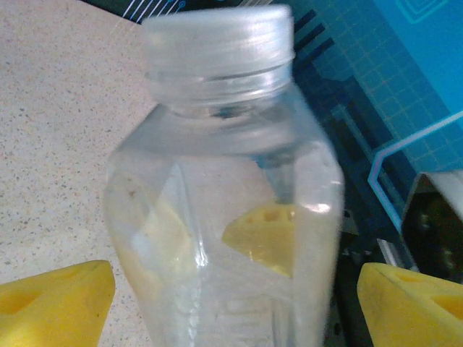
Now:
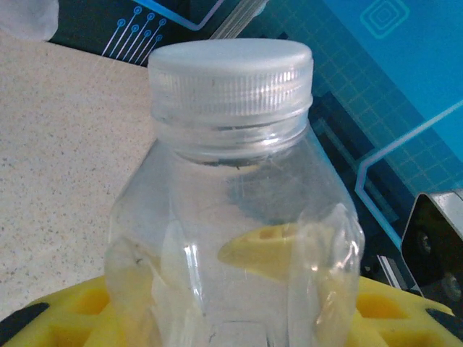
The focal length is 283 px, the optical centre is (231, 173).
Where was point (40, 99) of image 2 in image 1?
[59, 53]
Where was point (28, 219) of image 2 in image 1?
[43, 172]
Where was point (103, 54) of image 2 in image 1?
[124, 16]
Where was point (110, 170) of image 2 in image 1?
[125, 133]
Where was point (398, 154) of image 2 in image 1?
[418, 147]
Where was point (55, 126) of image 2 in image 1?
[73, 82]
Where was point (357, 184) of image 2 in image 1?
[371, 174]
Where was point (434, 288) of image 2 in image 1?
moved
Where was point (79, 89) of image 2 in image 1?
[98, 48]
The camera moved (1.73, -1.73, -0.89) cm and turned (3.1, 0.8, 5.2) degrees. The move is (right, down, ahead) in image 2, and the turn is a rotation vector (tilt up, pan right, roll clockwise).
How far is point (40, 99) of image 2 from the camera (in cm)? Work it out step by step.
Same point in image 1: (59, 53)
Lens distortion: small
Corrected for the turn = (59, 53) rotated by (-3.1, -0.8, -5.2) degrees = (48, 86)
Parallax in y = 86 - 99 = -13 px
Pixels from centre = 86 - 173 = -87 px
Depth = (focal length × move down - pixels from centre × move ahead) / parallax = (283 × (-1.73) - (-87) × (-0.89)) / (-13) = (-489.59 - 77.43) / (-13) = -567.02 / (-13) = 43.6 cm
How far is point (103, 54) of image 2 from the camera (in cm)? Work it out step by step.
Same point in image 1: (124, 16)
Lens distortion: small
Corrected for the turn = (124, 16) rotated by (-3.1, -0.8, -5.2) degrees = (110, 45)
Parallax in y = 45 - 54 = -9 px, too small to triangulate
Depth by eye ≈ 62.0 cm
